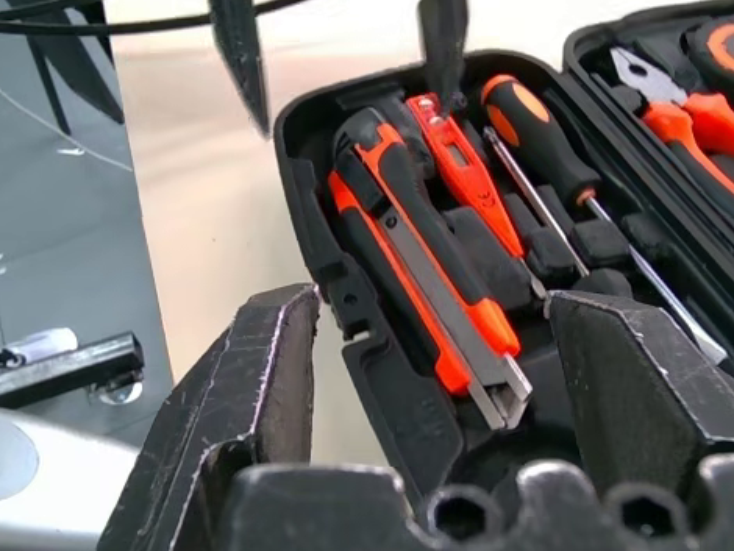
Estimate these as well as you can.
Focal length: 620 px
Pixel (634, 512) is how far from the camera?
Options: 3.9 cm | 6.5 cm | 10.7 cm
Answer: 6.5 cm
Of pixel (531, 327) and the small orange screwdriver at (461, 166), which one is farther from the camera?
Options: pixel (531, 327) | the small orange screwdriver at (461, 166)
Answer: the small orange screwdriver at (461, 166)
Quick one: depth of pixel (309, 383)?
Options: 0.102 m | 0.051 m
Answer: 0.102 m
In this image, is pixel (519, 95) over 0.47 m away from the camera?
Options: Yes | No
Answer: No
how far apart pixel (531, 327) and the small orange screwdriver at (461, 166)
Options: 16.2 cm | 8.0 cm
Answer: 8.0 cm
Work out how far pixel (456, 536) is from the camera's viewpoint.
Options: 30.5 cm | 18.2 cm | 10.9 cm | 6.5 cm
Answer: 6.5 cm
